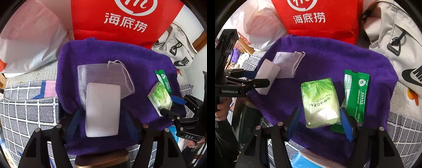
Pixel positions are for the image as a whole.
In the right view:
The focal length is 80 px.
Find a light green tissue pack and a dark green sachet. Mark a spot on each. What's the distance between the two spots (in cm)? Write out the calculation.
Light green tissue pack: pixel (319, 102), depth ~ 11.7 cm
Dark green sachet: pixel (357, 93), depth ~ 13.5 cm
Offset in the image plane ~ 7.0 cm
Depth offset = 13.5 - 11.7 = 1.8 cm
Straight-line distance = sqrt(offset in the image plane**2 + depth offset**2) = sqrt(7.0**2 + 1.8**2) = 7.2 cm
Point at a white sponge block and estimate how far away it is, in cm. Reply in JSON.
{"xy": [266, 75], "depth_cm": 15.0}
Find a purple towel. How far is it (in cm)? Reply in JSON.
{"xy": [331, 58], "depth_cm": 17.8}
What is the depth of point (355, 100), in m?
0.131
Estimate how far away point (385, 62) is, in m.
0.119
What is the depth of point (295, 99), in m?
0.153
